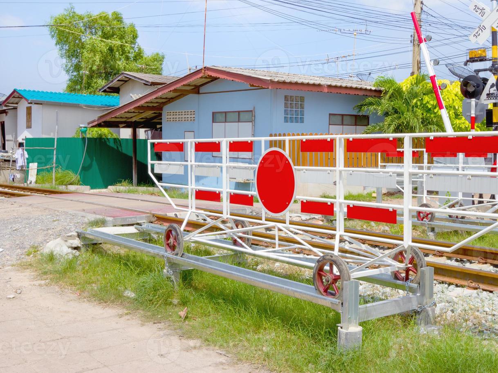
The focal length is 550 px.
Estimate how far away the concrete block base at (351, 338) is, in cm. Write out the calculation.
Endpoints: (337, 338), (362, 338)
Actual span ≈ 20.2 cm
Span in the image = 362 - 337 = 25 px
Distance = focal length × actual span / span in the image = 550 × 20.2 / 25 = 444.4 cm
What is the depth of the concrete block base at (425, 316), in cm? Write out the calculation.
Endpoints: (425, 306), (425, 326)
Actual span ≈ 18.8 cm
Span in the image = 326 - 306 = 20 px
Distance = focal length × actual span / span in the image = 550 × 18.8 / 20 = 517.0 cm
